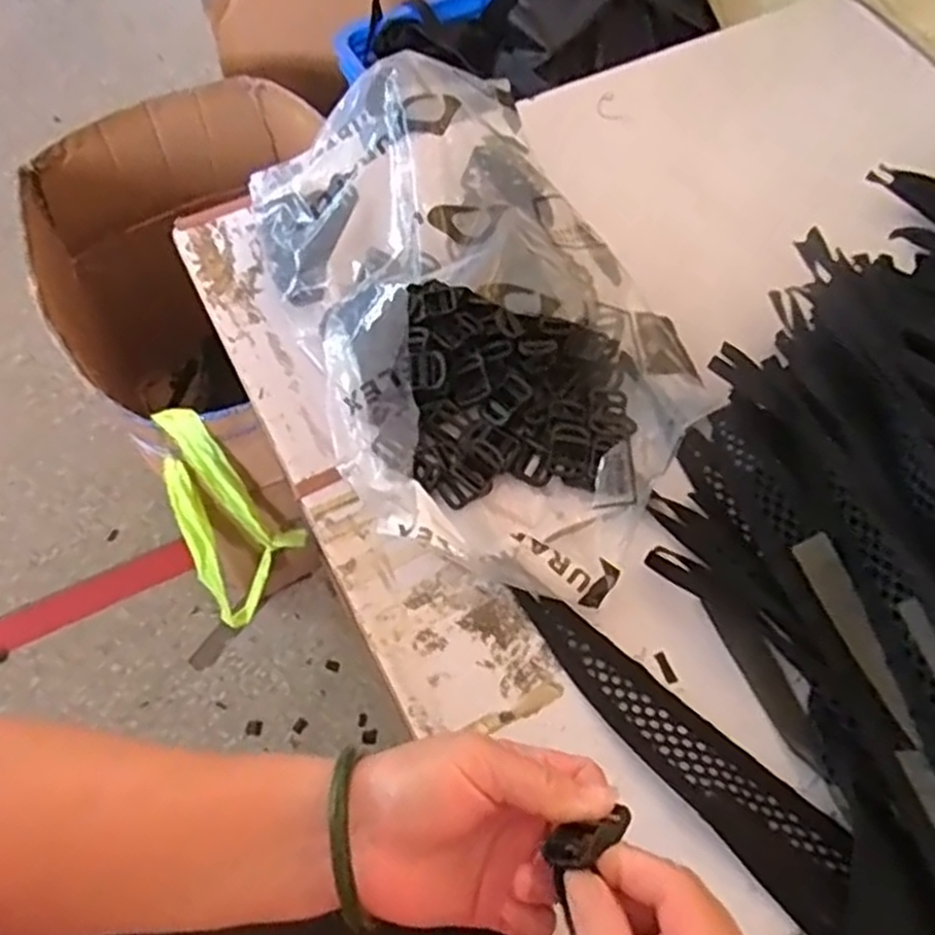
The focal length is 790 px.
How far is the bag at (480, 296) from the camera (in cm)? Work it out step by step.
Edges: (302, 152), (613, 589)
True size ≈ 35.6 cm
Size in the image = sqrt((613 - 302)^2 + (589 - 152)^2) = 536 px
Distance = focal length * true size / size in the image = 790 * 35.6 / 536 = 52.5 cm
